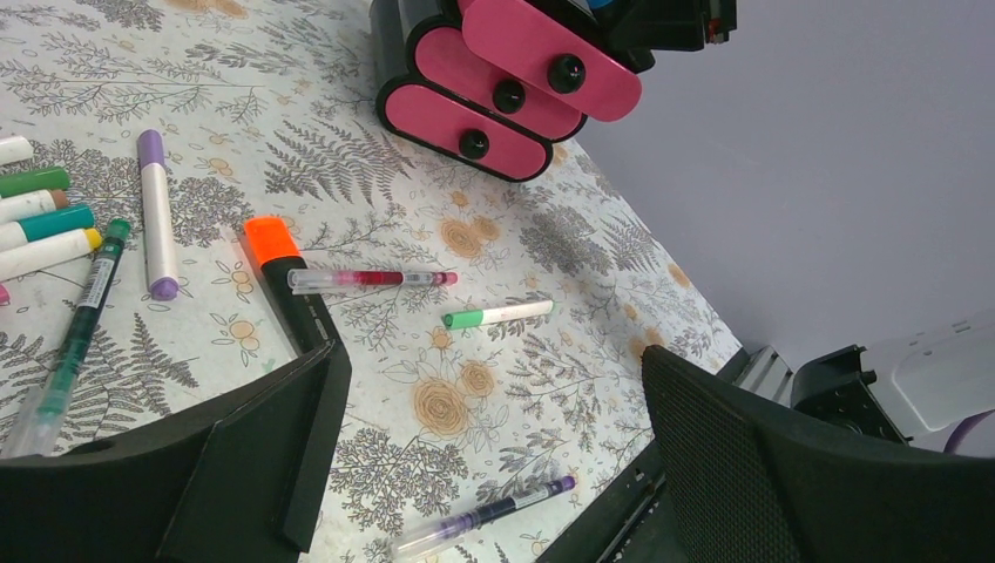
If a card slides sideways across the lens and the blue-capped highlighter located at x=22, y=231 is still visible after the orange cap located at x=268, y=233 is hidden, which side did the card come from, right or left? right
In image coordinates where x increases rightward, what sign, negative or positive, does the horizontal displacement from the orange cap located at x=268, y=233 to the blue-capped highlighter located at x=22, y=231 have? negative
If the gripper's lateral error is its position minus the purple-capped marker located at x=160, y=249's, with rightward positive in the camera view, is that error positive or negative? positive
